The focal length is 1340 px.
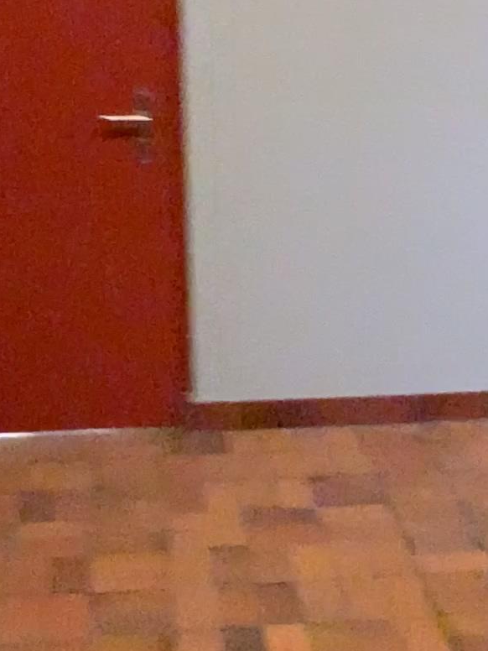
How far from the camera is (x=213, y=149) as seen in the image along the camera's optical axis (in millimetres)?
4020

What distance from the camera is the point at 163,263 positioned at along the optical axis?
4.15 m

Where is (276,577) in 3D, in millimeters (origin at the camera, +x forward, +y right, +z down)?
(3320, 80, 622)

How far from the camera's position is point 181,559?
3.43m

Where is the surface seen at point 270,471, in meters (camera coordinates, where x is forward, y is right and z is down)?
(3.94, 0.08, 0.43)

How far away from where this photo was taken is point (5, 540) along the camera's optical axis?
3.54m

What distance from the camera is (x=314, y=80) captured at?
3.98 metres

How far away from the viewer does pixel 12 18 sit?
387cm

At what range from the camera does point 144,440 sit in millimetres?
4187

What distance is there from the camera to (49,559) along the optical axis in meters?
3.43

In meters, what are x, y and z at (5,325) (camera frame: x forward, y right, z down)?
(4.16, -0.74, 0.00)

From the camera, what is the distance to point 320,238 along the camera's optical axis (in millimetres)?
4129
